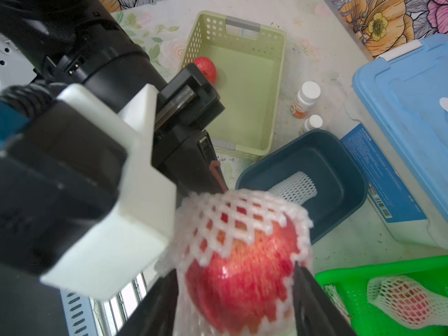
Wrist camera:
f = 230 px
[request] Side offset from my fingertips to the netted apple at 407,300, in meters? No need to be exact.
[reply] Roughly 0.29 m right.
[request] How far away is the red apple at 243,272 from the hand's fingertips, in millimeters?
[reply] About 3 mm straight-line.
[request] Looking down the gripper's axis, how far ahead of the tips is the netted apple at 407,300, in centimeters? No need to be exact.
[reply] Approximately 17 cm.
